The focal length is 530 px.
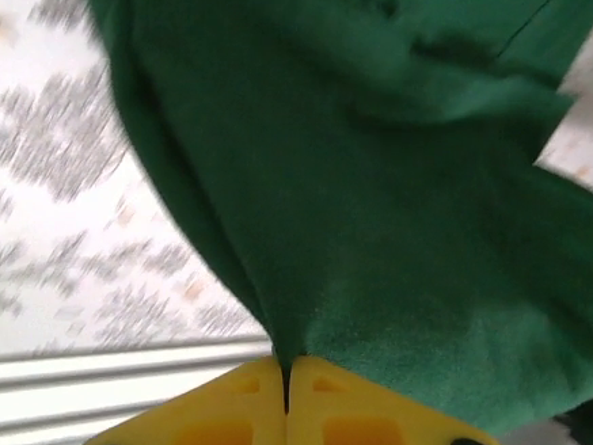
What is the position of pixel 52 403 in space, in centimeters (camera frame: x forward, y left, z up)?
(27.7, 12.8, -9.5)

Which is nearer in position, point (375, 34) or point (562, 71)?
point (375, 34)

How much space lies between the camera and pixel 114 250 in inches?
9.75

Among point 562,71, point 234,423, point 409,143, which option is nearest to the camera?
point 234,423

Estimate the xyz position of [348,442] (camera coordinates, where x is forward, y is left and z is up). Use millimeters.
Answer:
(75, -7, -30)

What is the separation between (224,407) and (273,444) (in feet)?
0.036

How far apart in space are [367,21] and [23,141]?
156 mm

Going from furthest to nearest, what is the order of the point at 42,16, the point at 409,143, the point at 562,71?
1. the point at 562,71
2. the point at 409,143
3. the point at 42,16

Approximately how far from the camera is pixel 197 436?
0.073 m

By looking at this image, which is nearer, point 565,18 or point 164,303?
point 164,303

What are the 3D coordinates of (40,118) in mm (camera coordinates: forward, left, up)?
(200, 100, 41)

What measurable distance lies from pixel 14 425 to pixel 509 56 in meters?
0.339

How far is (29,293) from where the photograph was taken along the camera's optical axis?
23.7 cm

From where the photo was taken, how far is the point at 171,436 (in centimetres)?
6.9

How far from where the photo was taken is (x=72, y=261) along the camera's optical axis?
0.787ft

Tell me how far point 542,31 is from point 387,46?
0.401 ft

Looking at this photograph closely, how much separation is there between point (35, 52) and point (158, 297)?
13.7 centimetres

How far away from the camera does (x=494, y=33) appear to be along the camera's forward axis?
29.2cm

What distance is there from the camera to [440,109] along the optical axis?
0.280 metres

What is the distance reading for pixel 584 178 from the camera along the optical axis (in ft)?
1.434

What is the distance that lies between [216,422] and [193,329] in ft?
0.773

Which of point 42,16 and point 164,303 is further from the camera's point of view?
point 164,303

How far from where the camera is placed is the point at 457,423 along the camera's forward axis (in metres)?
0.070
